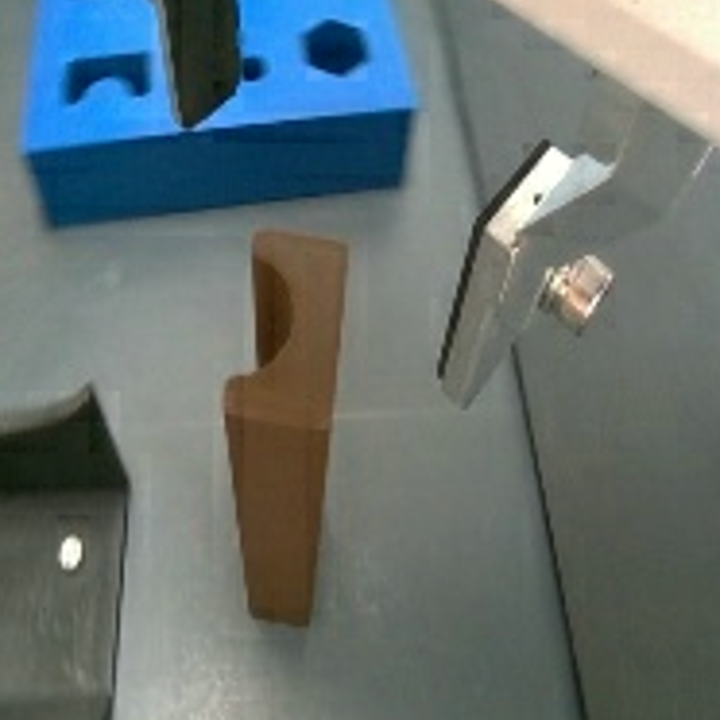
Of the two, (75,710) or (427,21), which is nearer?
(75,710)

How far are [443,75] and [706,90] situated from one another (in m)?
0.399

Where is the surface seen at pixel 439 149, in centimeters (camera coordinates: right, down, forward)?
(5.3, -10.8, 41.3)

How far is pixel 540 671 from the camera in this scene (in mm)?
284

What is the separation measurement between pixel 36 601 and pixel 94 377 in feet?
0.307

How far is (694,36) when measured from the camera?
2.65 inches

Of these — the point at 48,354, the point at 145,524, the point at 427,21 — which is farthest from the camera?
the point at 427,21

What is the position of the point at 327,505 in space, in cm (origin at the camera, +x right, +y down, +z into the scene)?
(-1.7, 5.4, 30.4)

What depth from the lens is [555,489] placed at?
30.8 cm

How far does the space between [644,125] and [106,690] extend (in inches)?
10.12

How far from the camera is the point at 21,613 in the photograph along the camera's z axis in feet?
0.850

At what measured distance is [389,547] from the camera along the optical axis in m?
0.299

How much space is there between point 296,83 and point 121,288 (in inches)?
5.44

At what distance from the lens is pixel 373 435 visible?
0.323 m

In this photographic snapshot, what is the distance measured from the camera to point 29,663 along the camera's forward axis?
25.2 centimetres

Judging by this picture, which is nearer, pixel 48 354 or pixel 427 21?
pixel 48 354

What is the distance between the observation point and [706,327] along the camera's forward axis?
0.279m

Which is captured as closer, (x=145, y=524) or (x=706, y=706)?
(x=706, y=706)

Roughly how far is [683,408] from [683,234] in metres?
0.064

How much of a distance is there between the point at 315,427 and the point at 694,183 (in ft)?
0.770

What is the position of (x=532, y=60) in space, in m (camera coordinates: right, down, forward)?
(0.109, -0.144, 0.391)

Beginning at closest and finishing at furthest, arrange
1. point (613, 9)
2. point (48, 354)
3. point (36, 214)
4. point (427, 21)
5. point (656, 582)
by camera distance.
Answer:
point (613, 9)
point (656, 582)
point (48, 354)
point (36, 214)
point (427, 21)

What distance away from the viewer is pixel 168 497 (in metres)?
0.296
